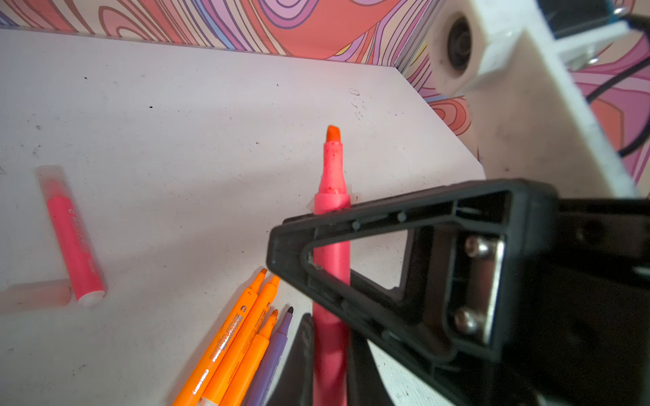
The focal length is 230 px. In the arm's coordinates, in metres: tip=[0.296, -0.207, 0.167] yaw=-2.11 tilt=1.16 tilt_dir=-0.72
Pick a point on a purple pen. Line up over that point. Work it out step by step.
Purple pen: at (271, 362)
Where the gripper would land: (325, 330)
Offset right in the picture ≈ 0.008 m (as if seen from straight overhead; perspective puts the point's pixel left of the landing spot)
Offset up in the picture ≈ -0.001 m
Picture right, in the arm's axes = (cos(yaw), sin(yaw)) = (cos(-2.11), sin(-2.11)) = (-0.513, -0.858)
Picture up, in the arm's axes = (-sin(yaw), cos(yaw)) = (0.858, -0.513)
Move = offset right × picture right + offset up × picture up = 0.008 × (-0.513, -0.858) + (-0.001) × (0.858, -0.513) = (-0.005, -0.006) m
Target = tip + move = (0.296, -0.207) + (-0.005, -0.006) = (0.291, -0.213) m
Length of the move = √((-0.005)² + (-0.006)²) = 0.008 m
Already lined up (within 0.02 m)? 0.008 < 0.02, so yes
